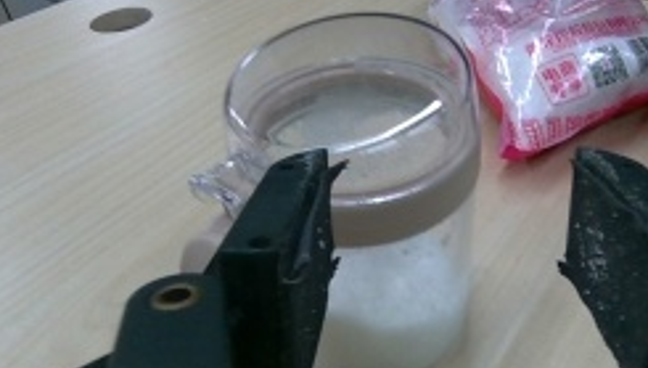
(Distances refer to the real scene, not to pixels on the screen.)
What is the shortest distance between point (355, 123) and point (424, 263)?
0.171ft

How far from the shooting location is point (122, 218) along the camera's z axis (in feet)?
0.98

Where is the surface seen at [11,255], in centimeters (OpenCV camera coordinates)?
(-14.2, 3.2, 28.9)

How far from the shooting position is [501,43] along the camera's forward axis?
1.003 feet

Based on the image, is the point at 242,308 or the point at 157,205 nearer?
the point at 242,308

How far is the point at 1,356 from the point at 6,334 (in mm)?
10

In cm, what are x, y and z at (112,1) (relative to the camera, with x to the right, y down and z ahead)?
(-18.3, -16.1, 52.5)

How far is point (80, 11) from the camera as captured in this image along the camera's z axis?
50.9cm

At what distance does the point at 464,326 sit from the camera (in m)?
0.23

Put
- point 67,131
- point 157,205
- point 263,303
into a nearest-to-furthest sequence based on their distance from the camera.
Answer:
point 263,303 < point 157,205 < point 67,131

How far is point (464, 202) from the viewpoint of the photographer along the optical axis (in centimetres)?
17.1

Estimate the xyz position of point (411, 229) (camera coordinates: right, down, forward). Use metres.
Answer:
(0.025, 0.013, 0.161)

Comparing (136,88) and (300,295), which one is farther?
(136,88)

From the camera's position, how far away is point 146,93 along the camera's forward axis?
1.286ft

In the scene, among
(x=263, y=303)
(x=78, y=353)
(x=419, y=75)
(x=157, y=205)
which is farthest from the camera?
(x=157, y=205)

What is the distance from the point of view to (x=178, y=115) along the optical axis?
36.9cm

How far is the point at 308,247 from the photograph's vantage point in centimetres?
8.7

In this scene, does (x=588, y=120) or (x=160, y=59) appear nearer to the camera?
(x=588, y=120)

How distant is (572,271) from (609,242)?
0.02 m

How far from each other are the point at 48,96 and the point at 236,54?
124 millimetres

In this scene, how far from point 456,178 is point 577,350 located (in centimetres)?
10.1

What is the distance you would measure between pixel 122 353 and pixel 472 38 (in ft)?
0.99

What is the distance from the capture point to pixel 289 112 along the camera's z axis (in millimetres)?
194
